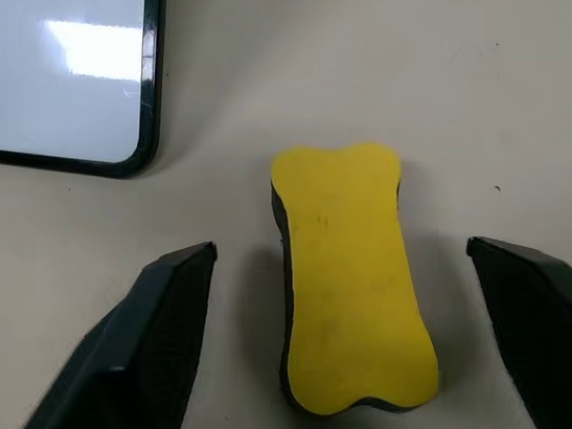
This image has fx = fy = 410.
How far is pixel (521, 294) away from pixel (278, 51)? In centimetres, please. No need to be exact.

About 10 centimetres.

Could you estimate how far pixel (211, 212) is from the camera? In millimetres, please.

About 117 millimetres.

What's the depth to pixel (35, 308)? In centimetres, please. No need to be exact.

About 11 centimetres.

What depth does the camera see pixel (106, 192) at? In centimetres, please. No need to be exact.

About 12 centimetres.

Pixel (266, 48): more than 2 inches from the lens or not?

Yes.

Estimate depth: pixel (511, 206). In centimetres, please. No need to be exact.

About 12 centimetres.

